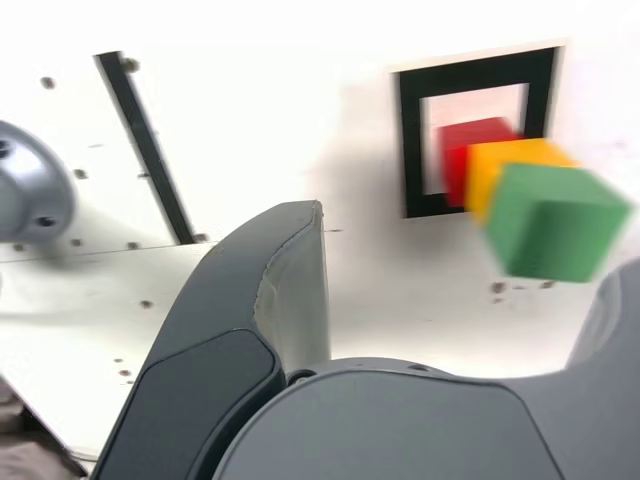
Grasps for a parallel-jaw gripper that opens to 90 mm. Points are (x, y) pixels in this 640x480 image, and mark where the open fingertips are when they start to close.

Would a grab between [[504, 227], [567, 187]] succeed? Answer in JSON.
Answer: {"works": false, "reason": "too_narrow"}

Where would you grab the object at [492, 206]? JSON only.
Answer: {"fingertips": [[465, 252], [617, 155]]}

